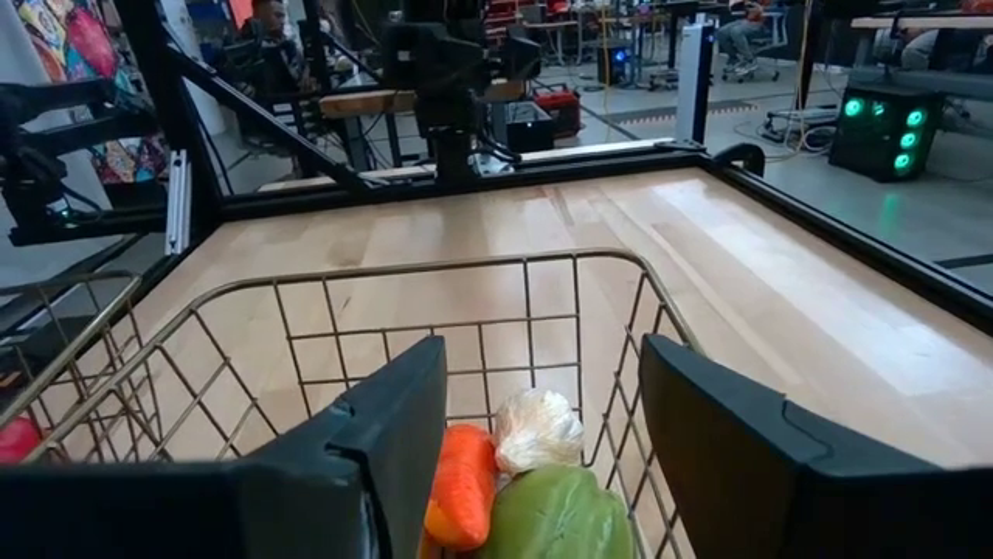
**Question:** How far sideways must you move the gripper to be aligned with the carrot, in centimetres? A rough figure will do.
**Answer:** Left: 2 cm.

**Question:** Determine how far the end effector tips are from the garlic. In centimetres, please. A rough figure will do.
**Answer:** 10 cm.

**Question:** What's the along-axis gap between the gripper tips and the carrot, in centimetres? A rough figure will do.
**Answer:** 4 cm.

